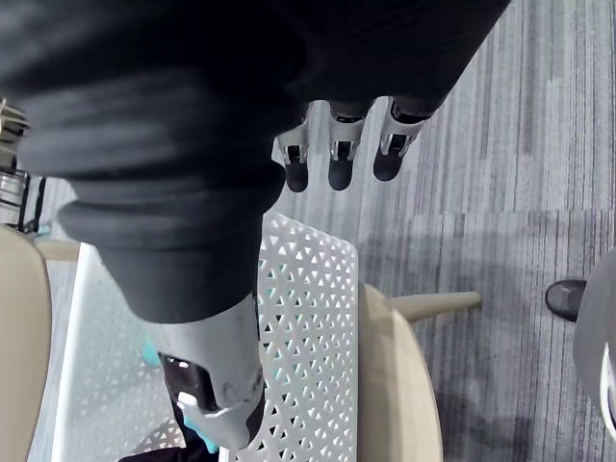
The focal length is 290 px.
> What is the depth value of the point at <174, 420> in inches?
~13.1 in
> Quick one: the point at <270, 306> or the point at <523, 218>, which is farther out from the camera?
The point at <523, 218>
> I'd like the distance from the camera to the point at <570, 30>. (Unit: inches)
~20.3 in
